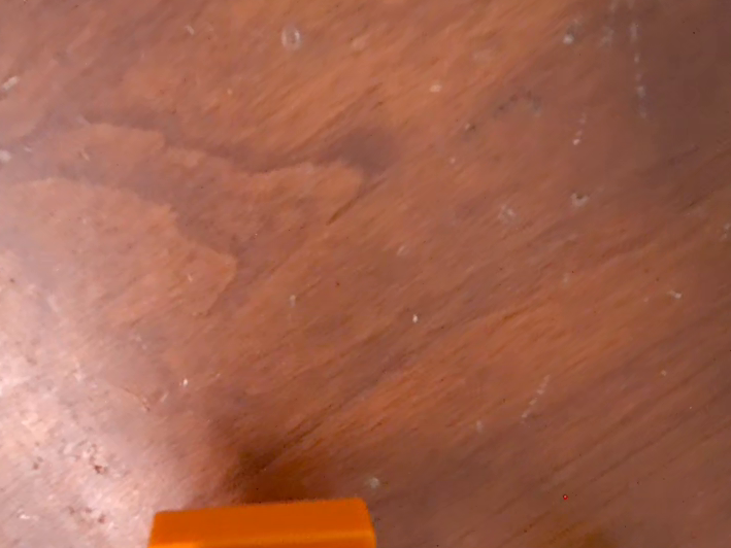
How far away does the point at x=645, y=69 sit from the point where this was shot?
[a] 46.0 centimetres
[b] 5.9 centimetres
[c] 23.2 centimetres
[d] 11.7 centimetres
d
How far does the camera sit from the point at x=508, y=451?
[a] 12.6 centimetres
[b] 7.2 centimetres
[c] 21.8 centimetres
a
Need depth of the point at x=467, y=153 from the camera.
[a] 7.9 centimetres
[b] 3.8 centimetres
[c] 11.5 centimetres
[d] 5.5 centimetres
c
